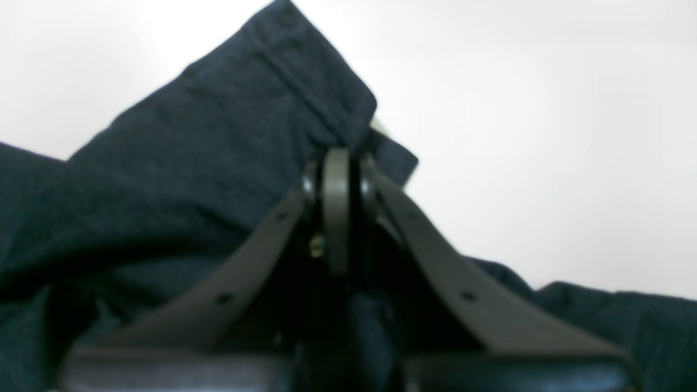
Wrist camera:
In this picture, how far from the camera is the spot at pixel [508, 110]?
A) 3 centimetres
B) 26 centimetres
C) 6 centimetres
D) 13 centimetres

D) 13 centimetres

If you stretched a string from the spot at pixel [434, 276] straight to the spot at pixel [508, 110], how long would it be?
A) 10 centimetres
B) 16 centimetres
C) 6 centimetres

A) 10 centimetres

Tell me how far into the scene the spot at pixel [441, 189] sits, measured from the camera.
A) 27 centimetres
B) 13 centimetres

B) 13 centimetres

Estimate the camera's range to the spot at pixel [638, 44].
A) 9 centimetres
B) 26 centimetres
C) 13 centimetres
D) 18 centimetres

C) 13 centimetres

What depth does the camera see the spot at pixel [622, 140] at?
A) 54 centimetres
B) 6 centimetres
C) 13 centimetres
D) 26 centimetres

C) 13 centimetres

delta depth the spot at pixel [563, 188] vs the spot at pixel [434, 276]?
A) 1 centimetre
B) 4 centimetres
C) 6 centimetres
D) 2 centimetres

C) 6 centimetres

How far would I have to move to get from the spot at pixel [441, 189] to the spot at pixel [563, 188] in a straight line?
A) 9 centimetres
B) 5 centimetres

B) 5 centimetres

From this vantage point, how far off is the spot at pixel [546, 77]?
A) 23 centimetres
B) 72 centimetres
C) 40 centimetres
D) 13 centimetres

D) 13 centimetres

